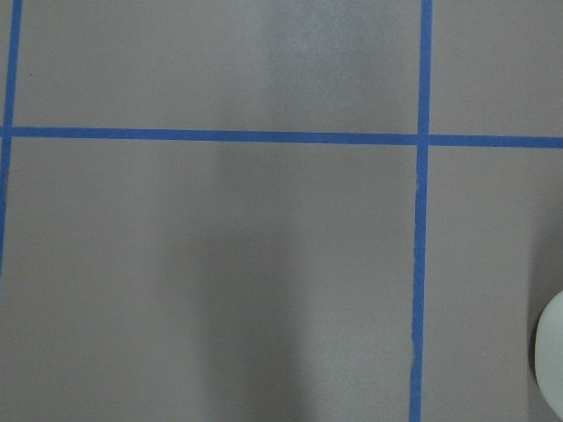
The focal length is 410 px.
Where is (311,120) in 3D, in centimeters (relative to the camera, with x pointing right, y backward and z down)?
(2.7, -38.0, -8.3)

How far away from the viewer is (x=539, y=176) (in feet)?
1.191

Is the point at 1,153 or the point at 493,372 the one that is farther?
the point at 1,153

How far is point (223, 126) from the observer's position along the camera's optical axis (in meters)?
0.386

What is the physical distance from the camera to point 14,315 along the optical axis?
394 millimetres

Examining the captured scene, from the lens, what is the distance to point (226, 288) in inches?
14.95

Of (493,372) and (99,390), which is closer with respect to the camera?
(493,372)

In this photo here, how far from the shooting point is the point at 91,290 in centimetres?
38.9

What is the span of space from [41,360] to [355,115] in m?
0.379

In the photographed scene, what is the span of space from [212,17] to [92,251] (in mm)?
253

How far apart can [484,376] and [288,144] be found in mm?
273

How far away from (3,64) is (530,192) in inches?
20.45

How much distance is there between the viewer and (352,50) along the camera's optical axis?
380 mm

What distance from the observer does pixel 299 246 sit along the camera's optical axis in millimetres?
376

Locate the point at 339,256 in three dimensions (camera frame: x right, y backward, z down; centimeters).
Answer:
(5.3, -37.3, 4.3)

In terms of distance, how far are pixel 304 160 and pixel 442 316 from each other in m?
0.188

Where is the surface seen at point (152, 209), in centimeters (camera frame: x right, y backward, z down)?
(-12.4, -38.8, 0.0)

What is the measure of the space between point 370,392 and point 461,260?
0.144 m

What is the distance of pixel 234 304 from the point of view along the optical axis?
1.242 ft

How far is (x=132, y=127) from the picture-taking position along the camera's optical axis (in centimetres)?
39.2
